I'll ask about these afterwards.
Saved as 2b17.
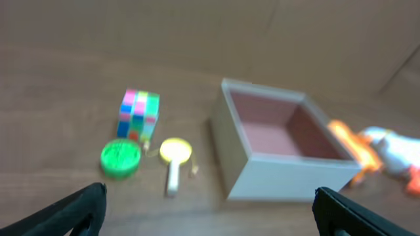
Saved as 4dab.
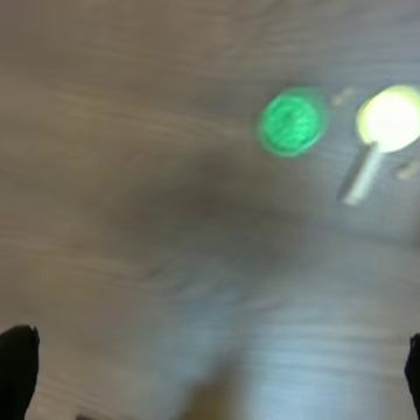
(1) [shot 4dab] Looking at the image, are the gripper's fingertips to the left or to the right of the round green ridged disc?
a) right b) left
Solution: b
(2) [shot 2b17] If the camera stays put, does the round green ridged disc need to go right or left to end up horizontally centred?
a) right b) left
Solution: a
